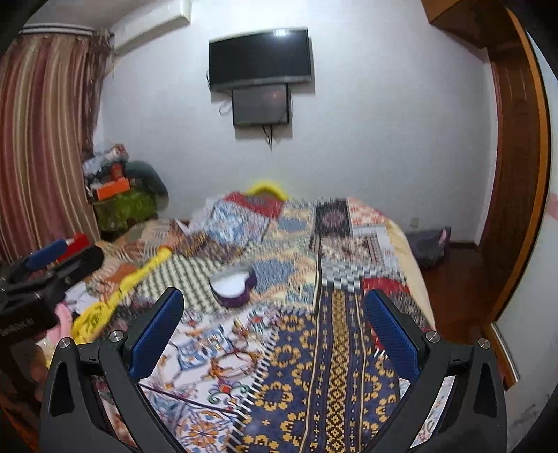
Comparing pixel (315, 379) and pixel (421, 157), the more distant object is pixel (421, 157).
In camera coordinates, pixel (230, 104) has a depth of 137.9 centimeters.
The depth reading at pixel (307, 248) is 58.4 centimeters.
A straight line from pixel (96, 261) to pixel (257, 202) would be 83.9 centimeters long.
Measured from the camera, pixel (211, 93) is 135.7 centimeters away.
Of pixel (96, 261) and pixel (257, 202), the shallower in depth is pixel (96, 261).
